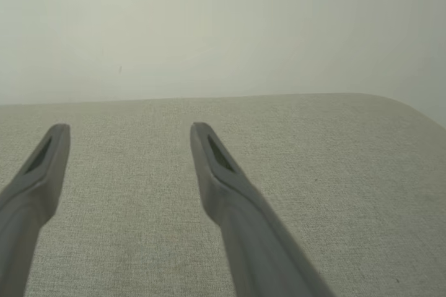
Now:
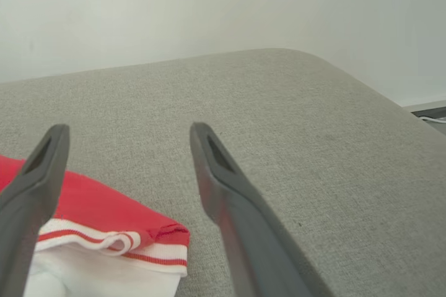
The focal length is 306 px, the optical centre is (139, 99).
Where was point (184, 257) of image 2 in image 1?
hidden
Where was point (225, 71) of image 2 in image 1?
[316, 115]
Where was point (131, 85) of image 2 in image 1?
[221, 119]
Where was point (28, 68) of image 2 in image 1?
[116, 88]
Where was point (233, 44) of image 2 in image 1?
[318, 84]
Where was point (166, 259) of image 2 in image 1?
hidden
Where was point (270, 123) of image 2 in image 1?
[366, 175]
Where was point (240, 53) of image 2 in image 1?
[329, 97]
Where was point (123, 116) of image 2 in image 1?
hidden
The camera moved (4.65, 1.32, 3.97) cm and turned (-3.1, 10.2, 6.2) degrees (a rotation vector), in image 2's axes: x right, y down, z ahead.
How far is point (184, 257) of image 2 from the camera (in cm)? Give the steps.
Match in image 1: hidden, so can't triangulate
Estimated depth ≈ 17.9 cm
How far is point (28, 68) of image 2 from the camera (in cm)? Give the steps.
Match in image 1: (116, 88)
Lens distortion: small
With the camera's turn undone = (116, 88) rotated by (3.1, -10.2, -6.2) degrees = (58, 76)
Parallax in x = 58 - 28 = 30 px
Pixels from centre = 58 - 139 = -81 px
Depth = (focal length * move right - pixels from centre * move ahead) / parallax = (306 * 4.65 - (-81) * 3.97) / 30 = (1422.9 - (-321.57)) / 30 = 1744.47 / 30 = 58.1 cm
